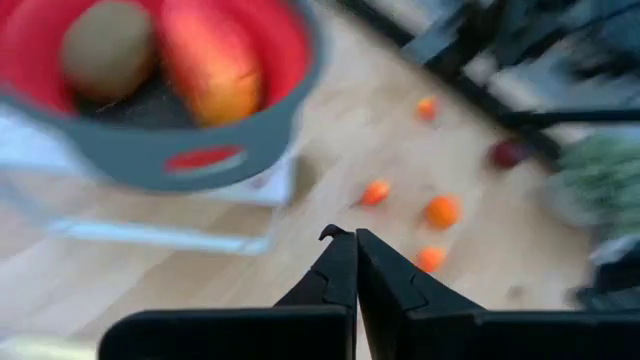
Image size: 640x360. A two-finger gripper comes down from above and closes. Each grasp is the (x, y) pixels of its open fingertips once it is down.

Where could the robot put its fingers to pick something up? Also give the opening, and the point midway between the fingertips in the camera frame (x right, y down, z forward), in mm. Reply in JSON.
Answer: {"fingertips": [[360, 185], [386, 208]], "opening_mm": 45, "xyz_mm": [66, 18, 421]}

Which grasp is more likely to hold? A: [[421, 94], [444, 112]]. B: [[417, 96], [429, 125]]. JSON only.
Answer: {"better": "B", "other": "misses"}

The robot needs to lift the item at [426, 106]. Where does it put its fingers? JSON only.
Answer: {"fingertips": [[412, 101], [437, 119]]}

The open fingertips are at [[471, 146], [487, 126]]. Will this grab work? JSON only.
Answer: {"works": false, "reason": "misses"}

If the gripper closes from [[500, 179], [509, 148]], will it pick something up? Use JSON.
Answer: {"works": true}

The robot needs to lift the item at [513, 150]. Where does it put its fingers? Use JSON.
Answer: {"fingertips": [[482, 151], [518, 170]]}

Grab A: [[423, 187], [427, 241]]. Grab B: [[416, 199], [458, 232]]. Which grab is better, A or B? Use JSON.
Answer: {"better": "B", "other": "slips"}

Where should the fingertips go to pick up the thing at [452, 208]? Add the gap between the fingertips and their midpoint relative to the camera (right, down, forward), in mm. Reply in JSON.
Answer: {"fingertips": [[413, 211], [461, 220]], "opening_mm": 71, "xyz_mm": [154, 44, 432]}

